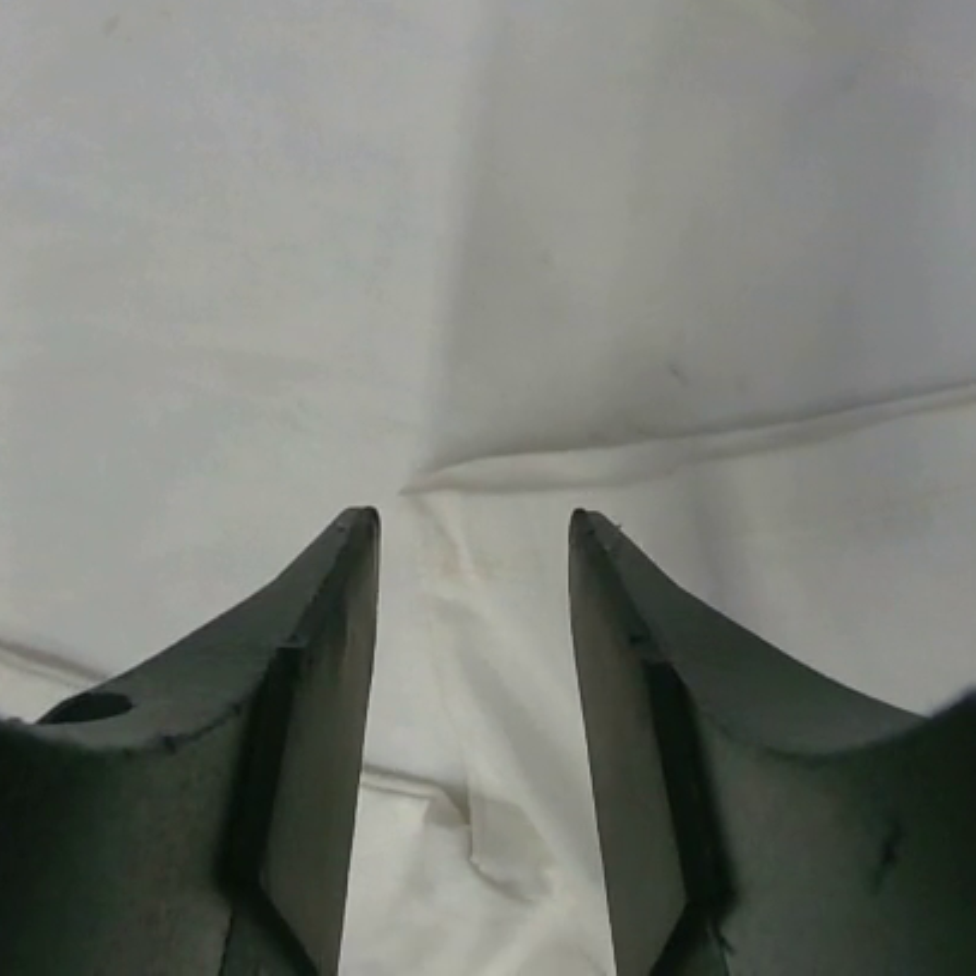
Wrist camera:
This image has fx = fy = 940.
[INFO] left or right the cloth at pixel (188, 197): left
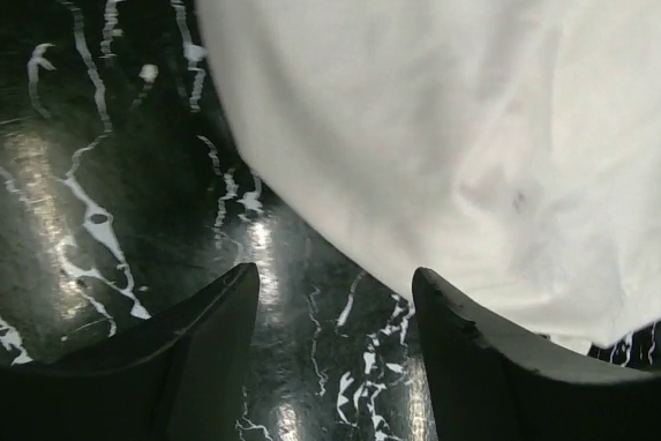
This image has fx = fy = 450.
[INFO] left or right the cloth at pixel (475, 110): right
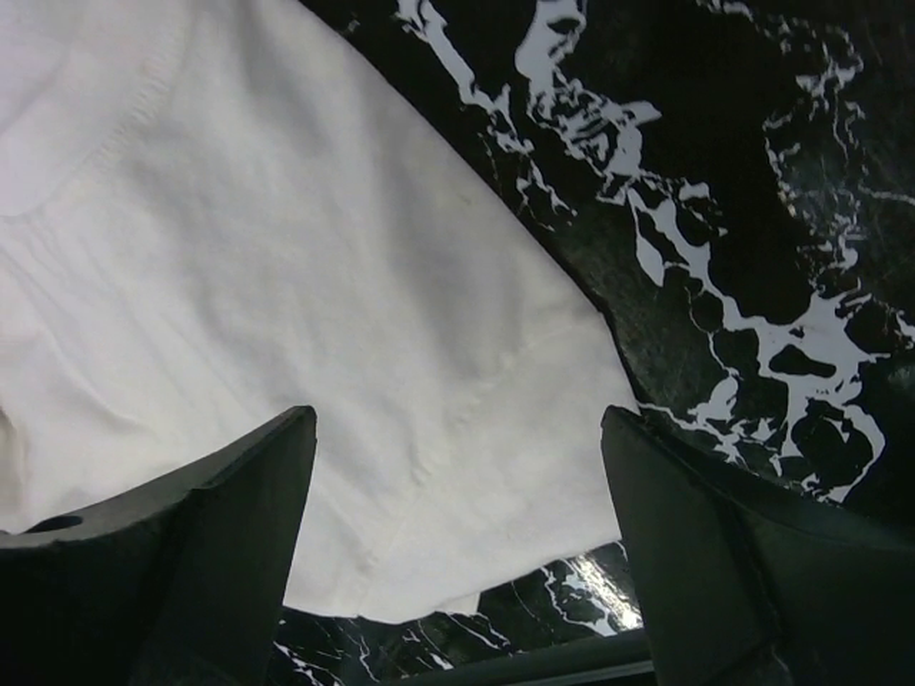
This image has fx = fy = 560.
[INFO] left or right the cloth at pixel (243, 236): left
